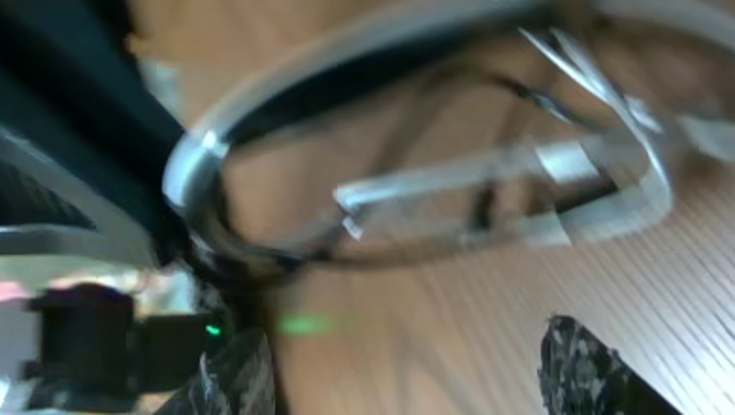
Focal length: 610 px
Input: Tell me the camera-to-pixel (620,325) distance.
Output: The range from the camera to pixel (620,325) is 9 in.
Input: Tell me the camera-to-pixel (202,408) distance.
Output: The range from the camera to pixel (202,408) is 3 in.
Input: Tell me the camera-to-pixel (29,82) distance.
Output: The range from the camera to pixel (29,82) is 5 in.
